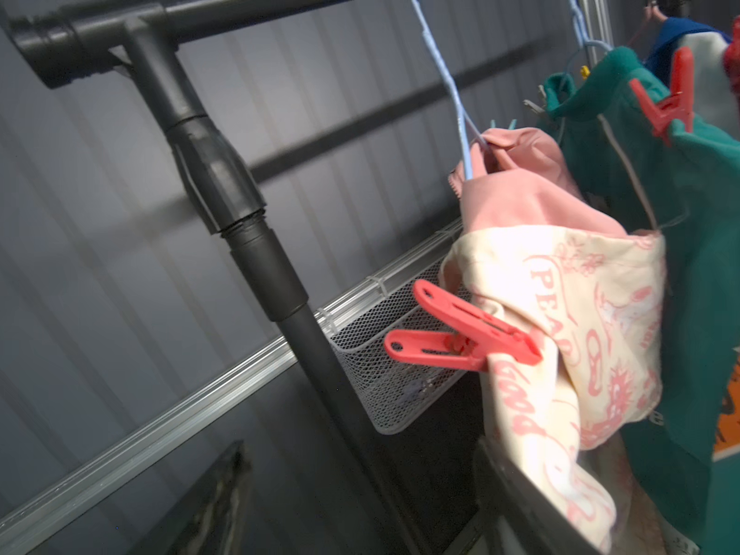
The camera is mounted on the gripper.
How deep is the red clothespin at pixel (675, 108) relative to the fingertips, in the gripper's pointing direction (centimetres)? 16.3cm
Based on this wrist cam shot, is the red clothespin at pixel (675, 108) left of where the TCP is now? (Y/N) N
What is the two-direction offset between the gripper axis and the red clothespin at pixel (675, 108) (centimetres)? right 20.5cm, then up 8.9cm
